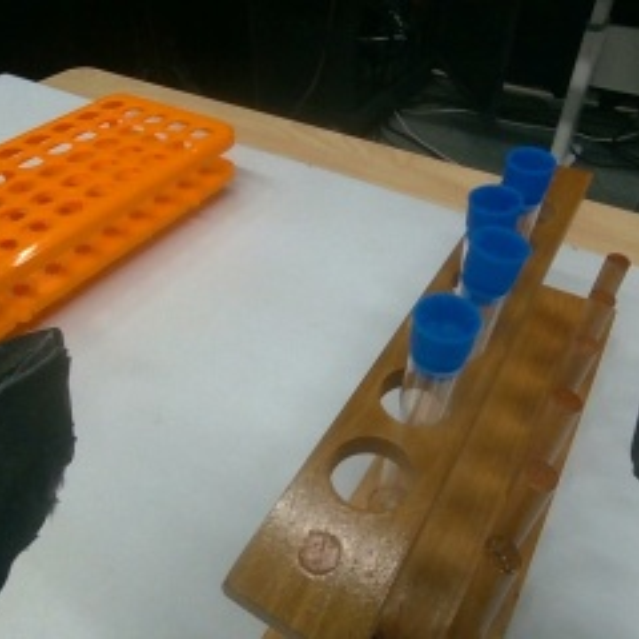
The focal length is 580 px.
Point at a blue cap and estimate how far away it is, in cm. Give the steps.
Location: (443, 318)
Endpoints: (445, 294), (445, 374)
Apparent size = 374 − 294 = 80 px
True size ≈ 2.0 cm
Depth = focal length × true size / apparent size = 580 × 2.0 / 80 = 14.5 cm
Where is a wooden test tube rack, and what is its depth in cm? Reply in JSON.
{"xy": [352, 568], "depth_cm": 13.6}
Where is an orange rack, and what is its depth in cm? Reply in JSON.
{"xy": [35, 214], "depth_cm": 32.5}
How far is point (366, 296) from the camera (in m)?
0.336
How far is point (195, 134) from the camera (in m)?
0.401
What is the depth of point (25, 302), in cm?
31.0
